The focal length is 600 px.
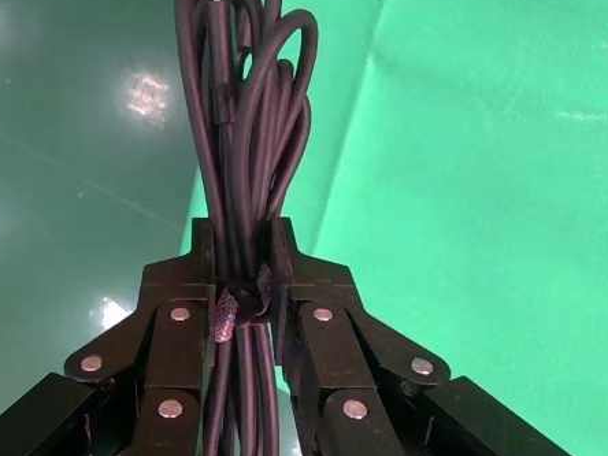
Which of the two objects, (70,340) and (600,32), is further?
(70,340)

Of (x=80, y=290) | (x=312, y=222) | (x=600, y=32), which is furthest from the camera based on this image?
(x=80, y=290)

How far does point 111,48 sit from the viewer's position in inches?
19.58

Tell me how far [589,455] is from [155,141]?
1.323 ft

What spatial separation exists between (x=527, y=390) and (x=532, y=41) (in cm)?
23.5

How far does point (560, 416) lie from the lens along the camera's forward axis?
1.445 feet

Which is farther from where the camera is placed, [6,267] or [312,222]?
[6,267]

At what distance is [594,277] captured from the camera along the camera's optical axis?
15.86 inches

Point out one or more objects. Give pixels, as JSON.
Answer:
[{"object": "data cable", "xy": [243, 126]}]

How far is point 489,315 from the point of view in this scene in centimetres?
43.9

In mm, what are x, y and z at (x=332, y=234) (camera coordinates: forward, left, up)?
(469, -20, -5)

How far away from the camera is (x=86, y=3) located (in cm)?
49.3

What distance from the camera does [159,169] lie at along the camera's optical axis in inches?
20.37

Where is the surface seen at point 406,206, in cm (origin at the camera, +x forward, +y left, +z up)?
(43.8, -7.0, 1.5)

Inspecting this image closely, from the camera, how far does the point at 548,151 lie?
39.0cm

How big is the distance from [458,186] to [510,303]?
87 millimetres

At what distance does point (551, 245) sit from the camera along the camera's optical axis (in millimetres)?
407

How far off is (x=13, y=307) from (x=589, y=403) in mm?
596
